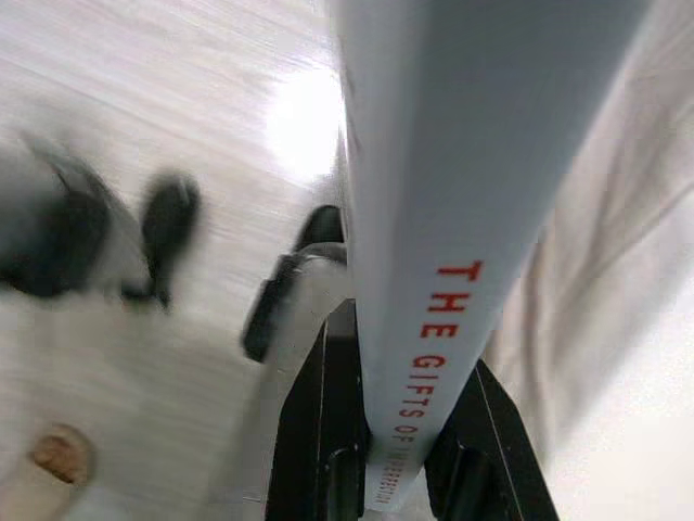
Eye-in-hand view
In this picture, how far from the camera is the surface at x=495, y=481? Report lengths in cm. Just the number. 6.3
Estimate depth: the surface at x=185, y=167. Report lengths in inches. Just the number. 23.6
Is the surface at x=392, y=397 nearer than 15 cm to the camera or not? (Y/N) Y
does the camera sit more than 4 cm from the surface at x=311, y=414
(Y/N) Y
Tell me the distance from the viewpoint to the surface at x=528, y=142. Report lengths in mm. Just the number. 42
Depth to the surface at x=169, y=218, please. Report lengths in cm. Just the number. 58.8
